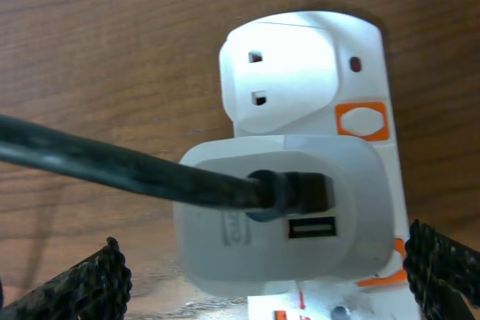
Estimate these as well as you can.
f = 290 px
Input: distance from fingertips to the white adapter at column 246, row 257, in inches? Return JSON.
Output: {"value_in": 0.6}
